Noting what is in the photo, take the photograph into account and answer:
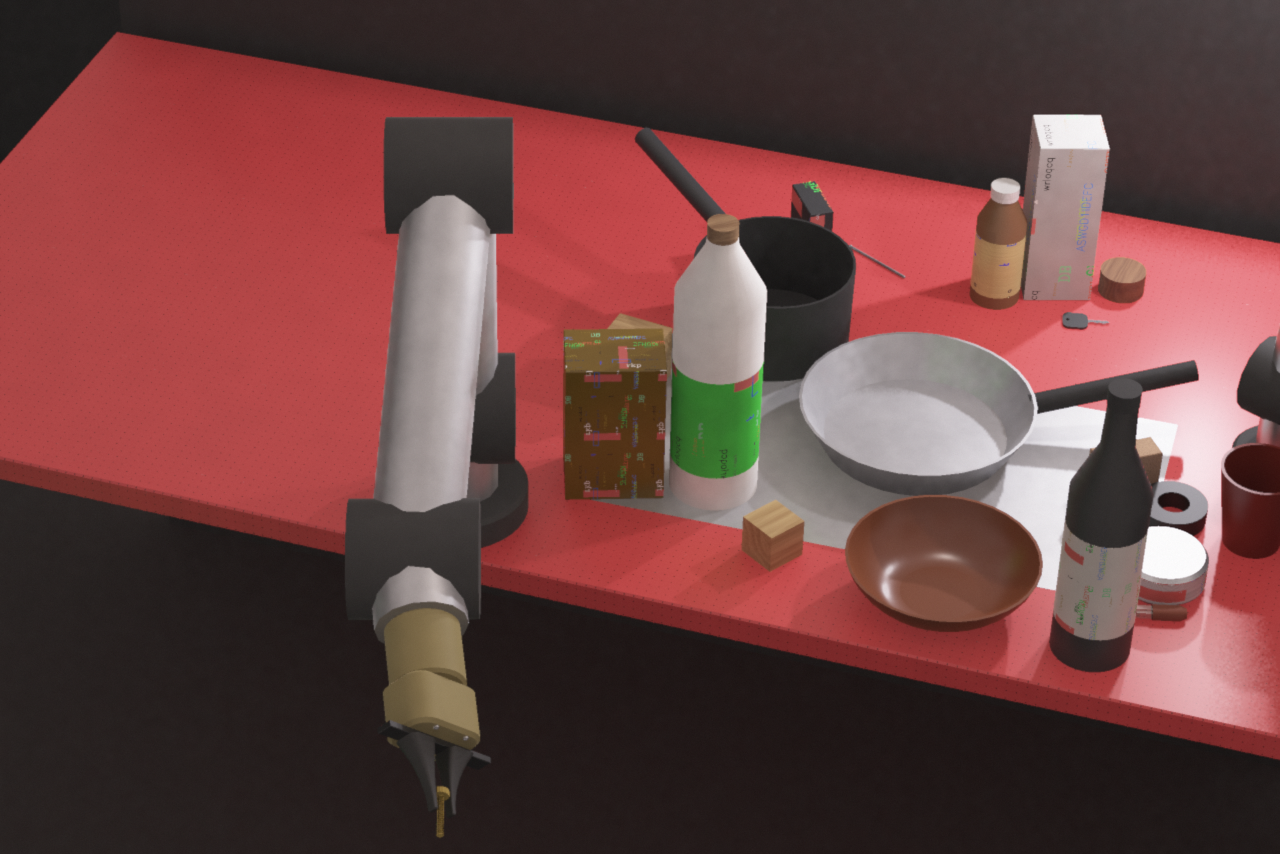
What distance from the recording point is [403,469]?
2.74 m

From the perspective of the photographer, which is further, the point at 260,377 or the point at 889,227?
the point at 889,227

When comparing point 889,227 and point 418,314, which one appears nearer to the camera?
point 418,314

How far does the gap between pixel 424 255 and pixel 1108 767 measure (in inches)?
60.14

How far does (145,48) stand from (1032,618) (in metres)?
1.41

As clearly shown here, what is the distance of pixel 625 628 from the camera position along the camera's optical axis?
4.16 metres

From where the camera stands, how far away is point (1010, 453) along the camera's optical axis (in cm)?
309.4

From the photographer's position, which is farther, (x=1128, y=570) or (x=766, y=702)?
(x=766, y=702)

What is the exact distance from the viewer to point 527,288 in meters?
3.38

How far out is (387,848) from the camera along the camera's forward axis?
12.556 ft

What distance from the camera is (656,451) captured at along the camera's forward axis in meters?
3.06

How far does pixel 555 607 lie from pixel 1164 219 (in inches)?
41.94

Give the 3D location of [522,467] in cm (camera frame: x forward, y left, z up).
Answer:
(308.3, 11.6, -4.0)

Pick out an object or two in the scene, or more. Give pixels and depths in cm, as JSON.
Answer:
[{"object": "bowl", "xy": [943, 562], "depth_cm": 302.3}, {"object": "cylinder", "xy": [1122, 280], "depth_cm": 336.7}]

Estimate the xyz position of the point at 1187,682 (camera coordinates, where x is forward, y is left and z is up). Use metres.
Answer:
(2.899, -0.506, -0.236)

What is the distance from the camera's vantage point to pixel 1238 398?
3.08m

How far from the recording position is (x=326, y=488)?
3.10 m

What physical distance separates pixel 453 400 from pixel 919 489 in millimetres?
561
